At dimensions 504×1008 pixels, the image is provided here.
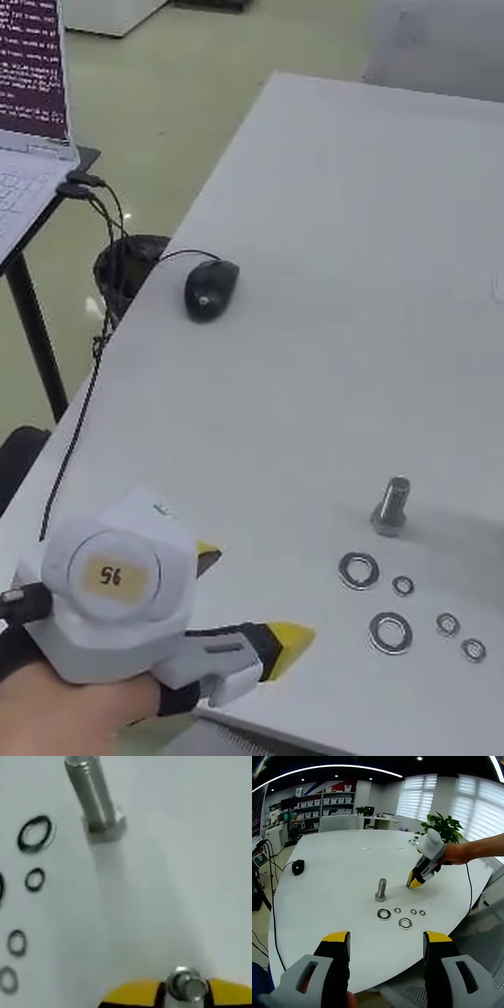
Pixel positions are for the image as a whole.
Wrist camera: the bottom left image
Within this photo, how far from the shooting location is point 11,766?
237mm

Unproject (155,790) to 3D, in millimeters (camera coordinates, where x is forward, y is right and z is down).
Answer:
(181, 22, -74)

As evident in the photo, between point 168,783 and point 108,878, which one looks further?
point 168,783

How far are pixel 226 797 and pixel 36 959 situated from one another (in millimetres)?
183

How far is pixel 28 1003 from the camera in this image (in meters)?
0.13

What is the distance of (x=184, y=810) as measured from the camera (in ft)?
0.55

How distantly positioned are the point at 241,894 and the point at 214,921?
25 millimetres

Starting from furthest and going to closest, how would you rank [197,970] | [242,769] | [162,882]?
[242,769]
[162,882]
[197,970]

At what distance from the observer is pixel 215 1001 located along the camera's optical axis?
0.08 metres

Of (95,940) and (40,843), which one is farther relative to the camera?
(40,843)

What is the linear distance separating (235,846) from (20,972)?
0.17m

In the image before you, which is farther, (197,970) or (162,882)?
(162,882)

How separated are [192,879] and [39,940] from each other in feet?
0.35

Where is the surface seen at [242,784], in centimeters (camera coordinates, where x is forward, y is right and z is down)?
(17.1, 9.5, -8.4)

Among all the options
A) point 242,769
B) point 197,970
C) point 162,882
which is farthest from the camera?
point 242,769

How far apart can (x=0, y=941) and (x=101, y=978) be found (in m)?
0.08

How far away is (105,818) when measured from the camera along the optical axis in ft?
0.50

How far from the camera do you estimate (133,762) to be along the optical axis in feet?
0.65

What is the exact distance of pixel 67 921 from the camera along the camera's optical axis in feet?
0.49

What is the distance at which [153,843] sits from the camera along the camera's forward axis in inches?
6.36

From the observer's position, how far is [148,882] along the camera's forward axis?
15.2 cm

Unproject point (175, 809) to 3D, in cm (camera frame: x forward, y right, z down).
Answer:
(17.0, 3.6, -5.5)
